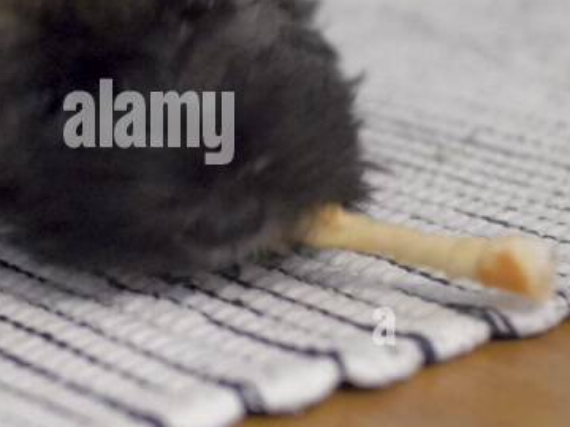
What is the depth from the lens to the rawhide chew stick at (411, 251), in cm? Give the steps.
Opposite edges: (310, 217), (557, 275)
Physical size across the line of sight ≈ 7.0 cm
Size in pixels = sqrt((557 - 310)^2 + (275 - 217)^2) = 254 px
Focal length ≈ 2270 px
Distance = focal length * physical size / size in pixels = 2270 * 7.0 / 254 = 62.6 cm
